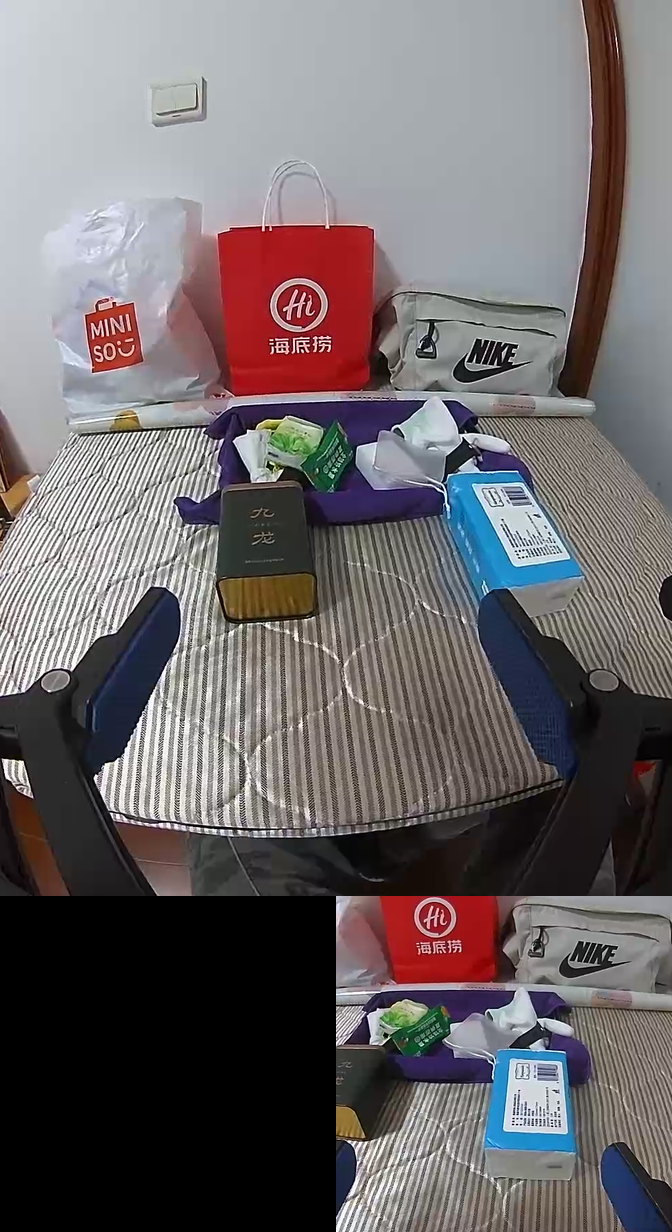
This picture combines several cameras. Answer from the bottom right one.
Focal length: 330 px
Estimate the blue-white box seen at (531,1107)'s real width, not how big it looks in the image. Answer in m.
Approximately 0.090 m
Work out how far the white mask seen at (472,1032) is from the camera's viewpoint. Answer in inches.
Approximately 19.4 in
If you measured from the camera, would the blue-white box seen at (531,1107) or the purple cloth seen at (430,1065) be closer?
The blue-white box
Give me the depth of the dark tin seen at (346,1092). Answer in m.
Approximately 0.362 m
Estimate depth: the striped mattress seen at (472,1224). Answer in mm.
Approximately 294 mm
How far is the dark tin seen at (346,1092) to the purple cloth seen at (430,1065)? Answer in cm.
Approximately 12.5 cm
